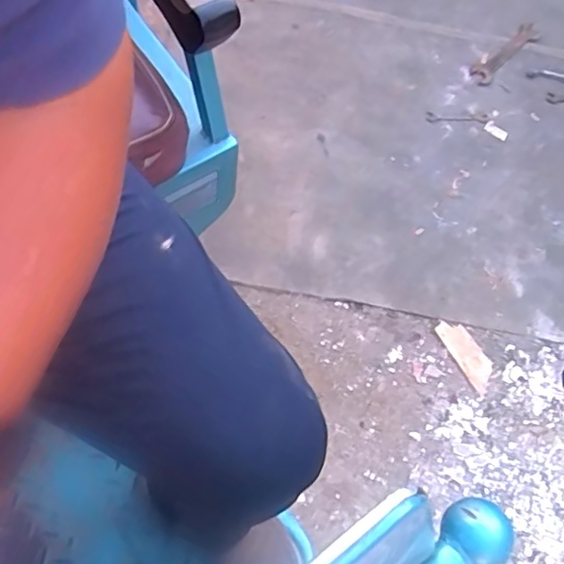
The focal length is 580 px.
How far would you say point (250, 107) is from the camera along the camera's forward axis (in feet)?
4.359

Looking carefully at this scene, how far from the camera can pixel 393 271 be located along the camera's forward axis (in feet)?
3.954

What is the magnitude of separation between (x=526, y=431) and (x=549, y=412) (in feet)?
0.203

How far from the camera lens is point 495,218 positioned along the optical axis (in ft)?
4.182

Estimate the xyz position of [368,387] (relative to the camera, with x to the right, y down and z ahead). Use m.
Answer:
(0.165, 0.202, 1.111)

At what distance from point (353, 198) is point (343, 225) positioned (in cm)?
7.2

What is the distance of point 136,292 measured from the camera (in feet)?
1.167

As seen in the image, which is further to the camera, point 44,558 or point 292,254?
point 292,254

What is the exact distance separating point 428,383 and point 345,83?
28.75 inches

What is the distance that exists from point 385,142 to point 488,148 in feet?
0.773

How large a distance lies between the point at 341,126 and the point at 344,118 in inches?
1.24

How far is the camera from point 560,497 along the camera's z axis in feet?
3.498

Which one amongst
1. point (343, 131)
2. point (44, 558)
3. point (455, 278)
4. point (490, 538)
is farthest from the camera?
point (343, 131)

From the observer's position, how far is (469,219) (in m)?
1.268

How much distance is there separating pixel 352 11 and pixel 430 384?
3.160ft

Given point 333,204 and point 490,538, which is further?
point 333,204

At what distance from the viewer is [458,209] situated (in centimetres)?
127.7

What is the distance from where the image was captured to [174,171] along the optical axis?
0.566 m

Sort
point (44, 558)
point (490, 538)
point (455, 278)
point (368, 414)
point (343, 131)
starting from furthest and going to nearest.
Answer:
point (343, 131)
point (455, 278)
point (368, 414)
point (44, 558)
point (490, 538)

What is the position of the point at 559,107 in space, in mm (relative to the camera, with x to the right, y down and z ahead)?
(668, -419, 1395)

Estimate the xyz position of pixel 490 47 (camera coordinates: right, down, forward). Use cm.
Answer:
(51.6, -58.1, 144.0)

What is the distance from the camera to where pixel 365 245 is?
1.236m

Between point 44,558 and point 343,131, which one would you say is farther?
point 343,131
